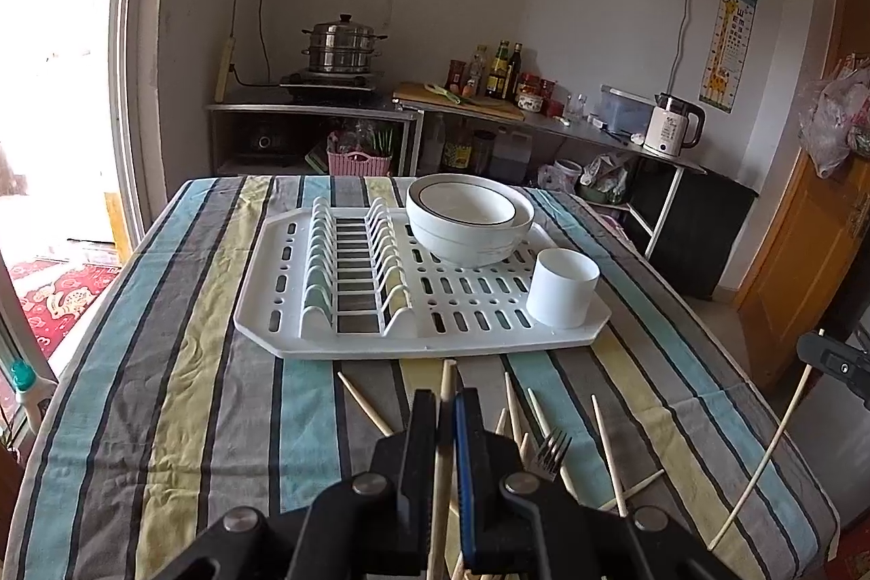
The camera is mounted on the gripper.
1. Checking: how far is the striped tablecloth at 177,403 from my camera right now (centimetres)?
Looks like 28.2 centimetres.
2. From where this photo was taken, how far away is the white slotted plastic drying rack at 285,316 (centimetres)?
Depth: 37.7 centimetres.
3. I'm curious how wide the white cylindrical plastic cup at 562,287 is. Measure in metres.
Probably around 0.068 metres.
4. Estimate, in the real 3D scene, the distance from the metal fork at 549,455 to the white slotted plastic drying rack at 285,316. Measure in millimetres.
roughly 266 millimetres
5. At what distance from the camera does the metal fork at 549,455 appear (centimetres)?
The depth is 30.4 centimetres.
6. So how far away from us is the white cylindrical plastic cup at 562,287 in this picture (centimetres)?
The white cylindrical plastic cup at 562,287 sits about 39.9 centimetres away.
